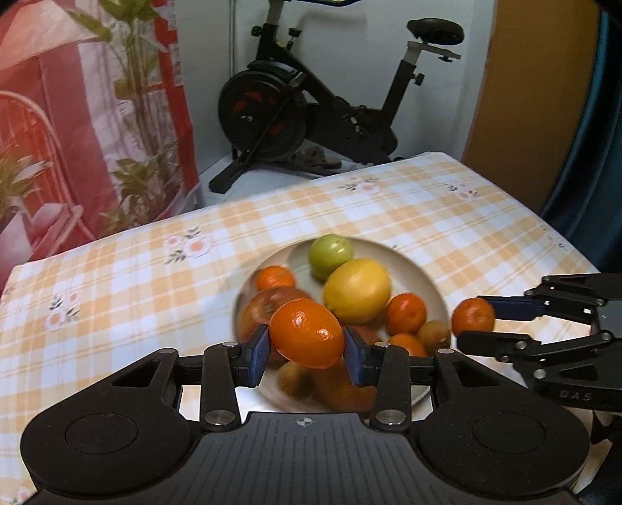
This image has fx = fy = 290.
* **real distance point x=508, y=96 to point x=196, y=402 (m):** 0.919
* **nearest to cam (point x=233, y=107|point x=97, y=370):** point x=97, y=370
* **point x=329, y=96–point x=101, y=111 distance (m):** 0.855
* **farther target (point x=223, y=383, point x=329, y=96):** point x=329, y=96
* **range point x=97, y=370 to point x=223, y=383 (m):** 0.241
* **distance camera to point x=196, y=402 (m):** 0.210
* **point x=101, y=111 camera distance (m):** 0.468
